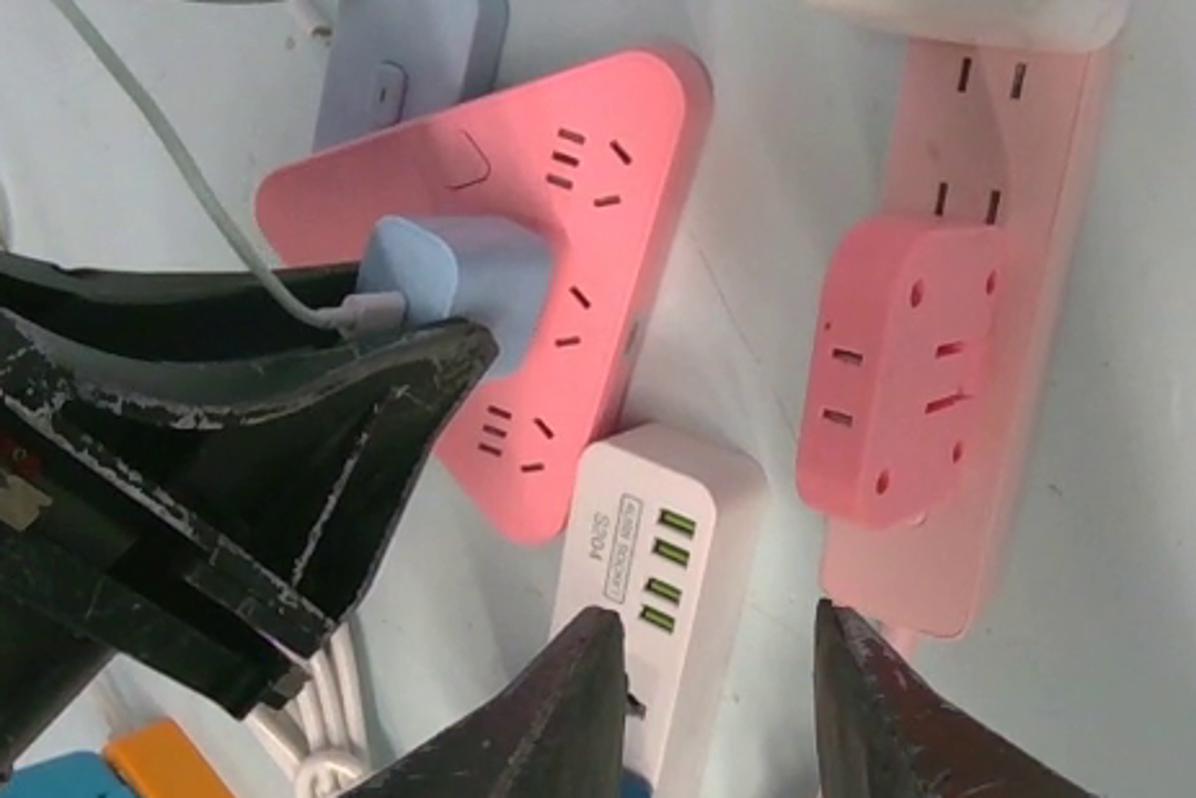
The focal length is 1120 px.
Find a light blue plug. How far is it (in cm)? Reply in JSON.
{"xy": [466, 264], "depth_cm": 26.2}
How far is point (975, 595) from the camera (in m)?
0.282
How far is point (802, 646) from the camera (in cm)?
34.2
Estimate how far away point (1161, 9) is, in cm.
25.5
